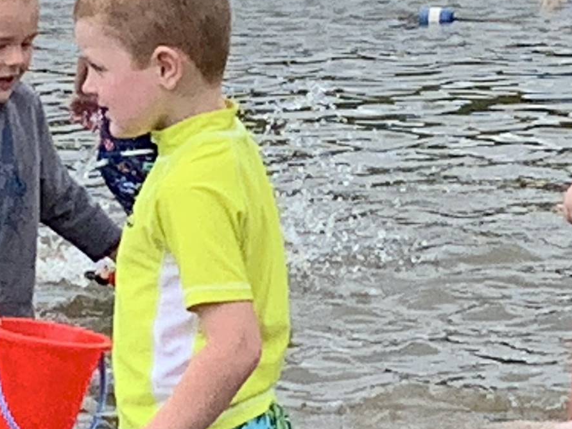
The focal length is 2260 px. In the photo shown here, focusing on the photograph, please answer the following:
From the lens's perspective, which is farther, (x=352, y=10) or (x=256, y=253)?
(x=352, y=10)

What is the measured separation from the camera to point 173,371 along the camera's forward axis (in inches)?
145

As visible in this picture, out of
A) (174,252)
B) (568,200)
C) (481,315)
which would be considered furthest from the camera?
(481,315)

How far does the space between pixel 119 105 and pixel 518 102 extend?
732cm

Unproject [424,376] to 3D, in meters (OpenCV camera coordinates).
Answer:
(0.42, 0.49, 6.86)

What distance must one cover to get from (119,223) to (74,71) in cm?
324

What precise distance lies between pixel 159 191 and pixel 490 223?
5099mm

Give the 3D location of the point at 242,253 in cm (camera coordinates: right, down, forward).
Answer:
(-7, 6, 363)

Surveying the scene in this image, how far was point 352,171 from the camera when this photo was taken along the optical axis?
9.49m

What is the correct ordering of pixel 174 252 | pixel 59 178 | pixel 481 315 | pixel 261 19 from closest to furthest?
pixel 174 252, pixel 59 178, pixel 481 315, pixel 261 19

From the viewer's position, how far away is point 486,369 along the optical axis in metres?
6.91

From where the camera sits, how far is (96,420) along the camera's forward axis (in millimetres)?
4332

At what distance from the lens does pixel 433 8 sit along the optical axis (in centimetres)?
1340

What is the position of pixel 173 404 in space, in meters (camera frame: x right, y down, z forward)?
(-0.18, 0.30, 3.54)

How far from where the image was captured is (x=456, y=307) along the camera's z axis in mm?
7614

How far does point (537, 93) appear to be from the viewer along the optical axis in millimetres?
11012

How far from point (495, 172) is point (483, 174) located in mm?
59

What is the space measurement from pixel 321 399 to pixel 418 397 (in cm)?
28

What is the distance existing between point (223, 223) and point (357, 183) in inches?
226

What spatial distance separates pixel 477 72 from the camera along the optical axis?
38.1ft

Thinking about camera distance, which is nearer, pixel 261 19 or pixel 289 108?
pixel 289 108

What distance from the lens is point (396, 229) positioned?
8580 mm

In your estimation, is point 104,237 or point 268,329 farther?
point 104,237
